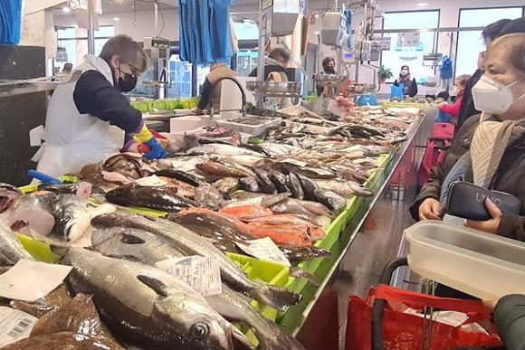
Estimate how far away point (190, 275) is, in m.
1.133
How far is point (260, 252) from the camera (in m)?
1.489
